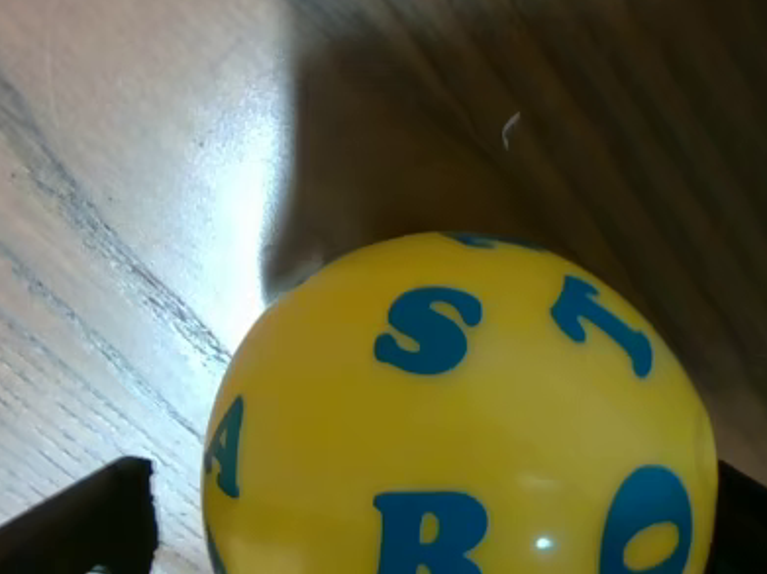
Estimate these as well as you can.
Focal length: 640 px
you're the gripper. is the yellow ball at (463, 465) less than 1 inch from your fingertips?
no
